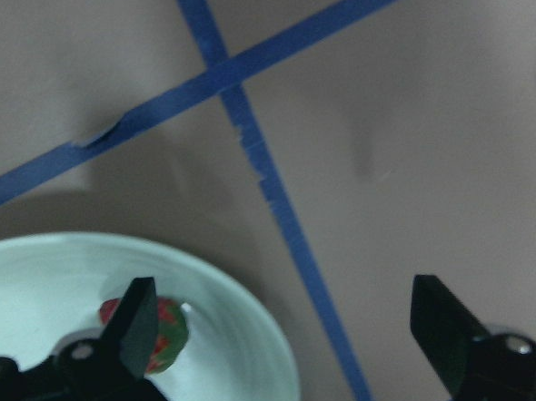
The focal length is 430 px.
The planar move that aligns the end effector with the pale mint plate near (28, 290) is 10cm to the left and 0cm down.
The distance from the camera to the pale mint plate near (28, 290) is 17cm.
